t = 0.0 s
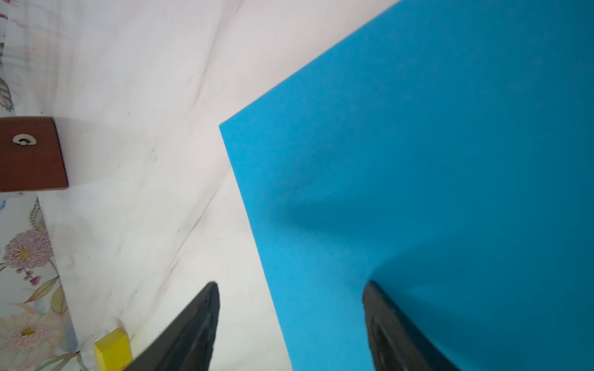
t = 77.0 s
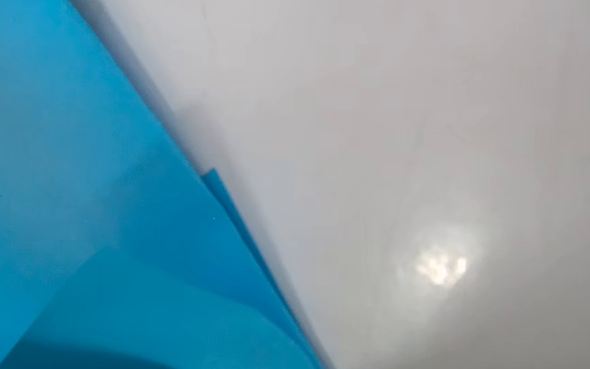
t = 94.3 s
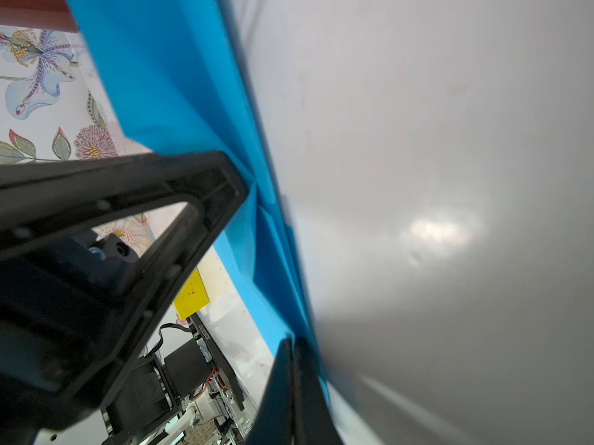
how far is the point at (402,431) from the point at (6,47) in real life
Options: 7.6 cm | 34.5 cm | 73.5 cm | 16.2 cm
73.5 cm

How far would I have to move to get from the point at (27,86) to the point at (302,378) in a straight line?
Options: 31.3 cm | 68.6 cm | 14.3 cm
68.6 cm

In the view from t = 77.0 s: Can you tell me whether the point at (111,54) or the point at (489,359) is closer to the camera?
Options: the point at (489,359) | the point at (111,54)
the point at (489,359)

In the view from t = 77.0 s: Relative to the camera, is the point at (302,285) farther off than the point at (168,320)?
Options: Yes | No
No

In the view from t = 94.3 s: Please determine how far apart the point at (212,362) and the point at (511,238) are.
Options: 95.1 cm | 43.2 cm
43.2 cm

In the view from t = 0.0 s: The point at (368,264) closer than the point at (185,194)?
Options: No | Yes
Yes

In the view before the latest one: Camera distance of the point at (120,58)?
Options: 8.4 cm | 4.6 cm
8.4 cm

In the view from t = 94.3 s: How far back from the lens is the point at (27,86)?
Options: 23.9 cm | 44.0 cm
44.0 cm

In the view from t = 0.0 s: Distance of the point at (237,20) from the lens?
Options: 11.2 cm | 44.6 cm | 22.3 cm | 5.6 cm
11.2 cm

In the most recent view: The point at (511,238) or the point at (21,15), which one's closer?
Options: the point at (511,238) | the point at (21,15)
the point at (511,238)

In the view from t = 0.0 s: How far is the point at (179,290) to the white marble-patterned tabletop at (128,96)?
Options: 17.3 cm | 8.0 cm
17.3 cm

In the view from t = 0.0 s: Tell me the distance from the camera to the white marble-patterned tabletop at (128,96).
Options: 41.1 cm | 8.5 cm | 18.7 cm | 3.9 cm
18.7 cm

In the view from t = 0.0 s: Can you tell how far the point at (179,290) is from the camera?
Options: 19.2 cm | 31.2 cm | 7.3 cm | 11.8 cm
19.2 cm

